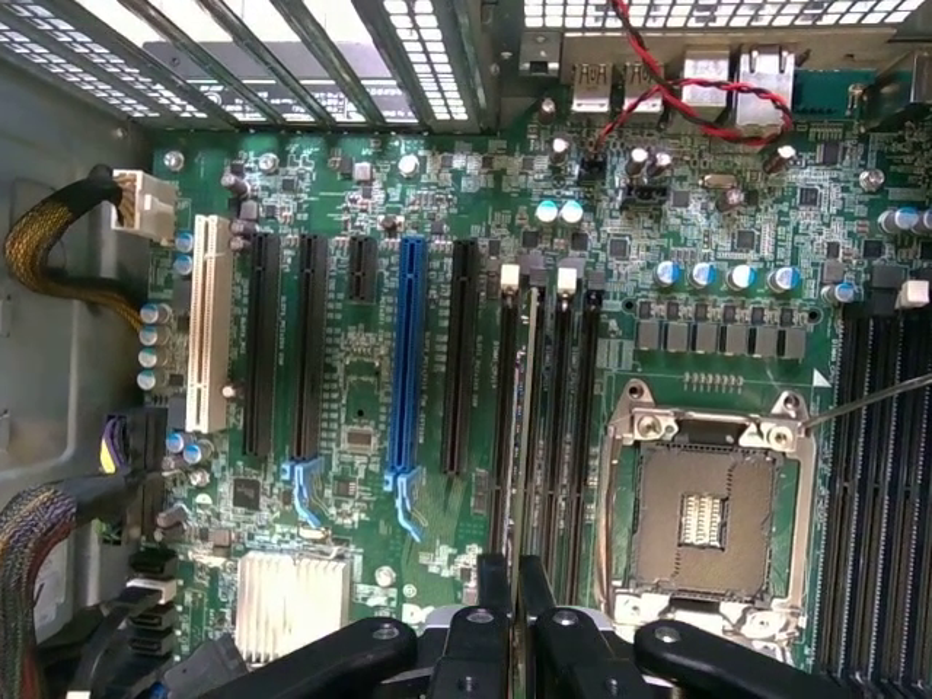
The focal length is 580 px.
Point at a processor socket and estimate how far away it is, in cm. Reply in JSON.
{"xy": [707, 510], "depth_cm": 21.6}
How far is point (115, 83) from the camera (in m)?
0.195
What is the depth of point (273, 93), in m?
0.201
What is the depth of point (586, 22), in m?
0.177
